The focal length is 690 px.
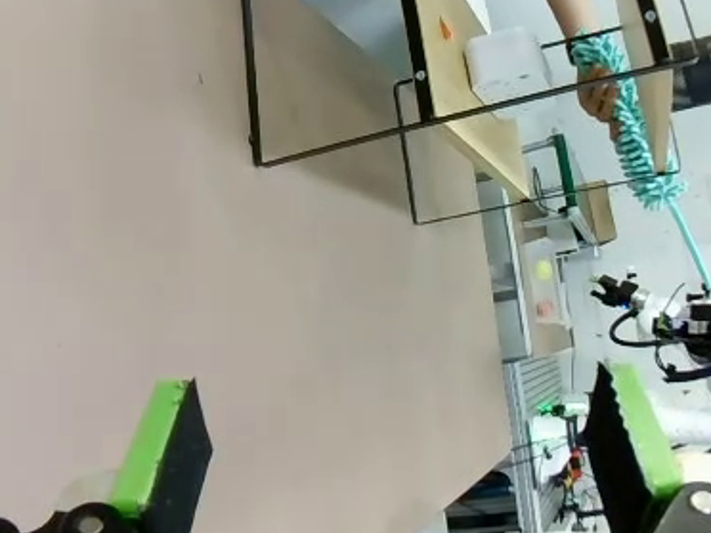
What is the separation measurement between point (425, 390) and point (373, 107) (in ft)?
1.188

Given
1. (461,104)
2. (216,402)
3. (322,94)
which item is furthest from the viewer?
(322,94)

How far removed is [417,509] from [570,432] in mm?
1523

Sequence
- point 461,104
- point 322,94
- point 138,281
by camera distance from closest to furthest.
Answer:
1. point 138,281
2. point 461,104
3. point 322,94

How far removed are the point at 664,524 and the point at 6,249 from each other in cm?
32.7

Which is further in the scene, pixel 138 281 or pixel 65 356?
pixel 138 281

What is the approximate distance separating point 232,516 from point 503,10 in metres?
2.388

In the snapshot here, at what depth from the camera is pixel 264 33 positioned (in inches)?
24.46

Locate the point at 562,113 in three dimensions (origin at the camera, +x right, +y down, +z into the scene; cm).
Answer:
(93.5, -67.5, 296.3)

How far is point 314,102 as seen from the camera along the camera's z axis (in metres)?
0.700

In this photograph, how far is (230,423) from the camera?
0.482 metres

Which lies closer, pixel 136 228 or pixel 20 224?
pixel 20 224

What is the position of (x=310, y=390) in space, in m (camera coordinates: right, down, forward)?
(-0.039, 0.108, 0.595)

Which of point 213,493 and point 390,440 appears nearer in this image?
point 213,493

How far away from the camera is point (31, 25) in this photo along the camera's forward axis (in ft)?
1.162

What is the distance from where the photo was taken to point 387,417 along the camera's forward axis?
739mm

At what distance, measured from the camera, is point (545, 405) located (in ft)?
7.954

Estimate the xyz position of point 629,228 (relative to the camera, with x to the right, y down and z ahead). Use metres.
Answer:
(1.327, -0.167, 3.174)

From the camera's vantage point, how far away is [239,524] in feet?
1.530

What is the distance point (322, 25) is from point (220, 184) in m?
0.317

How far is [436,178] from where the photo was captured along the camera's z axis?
106.8cm

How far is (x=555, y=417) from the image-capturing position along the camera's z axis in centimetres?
222.7

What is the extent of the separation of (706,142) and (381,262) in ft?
9.262
